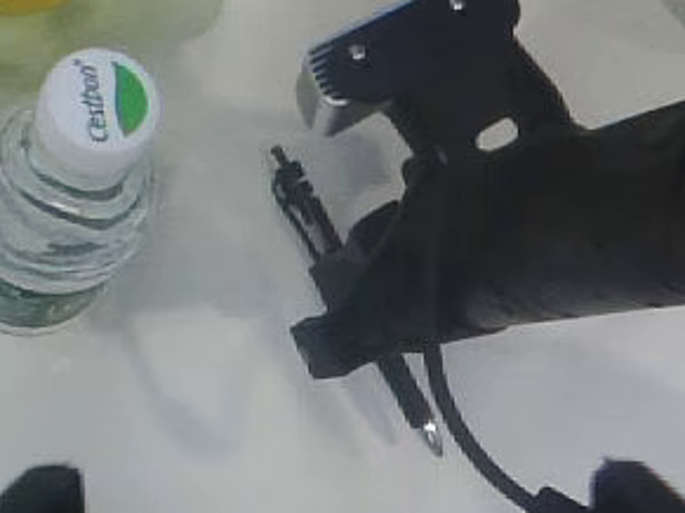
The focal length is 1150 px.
The camera sees the surface at (41, 125) at a depth of 31 cm.
The camera sees the surface at (128, 116) at a depth of 31 cm.
The camera sees the surface at (191, 325) at a depth of 49 cm.
The camera sees the surface at (457, 125) at a depth of 38 cm.
The camera sees the surface at (57, 182) at a depth of 33 cm.
The camera sees the surface at (170, 424) at a depth of 47 cm.
In this image, the depth of the surface at (584, 29) is roughly 61 cm.
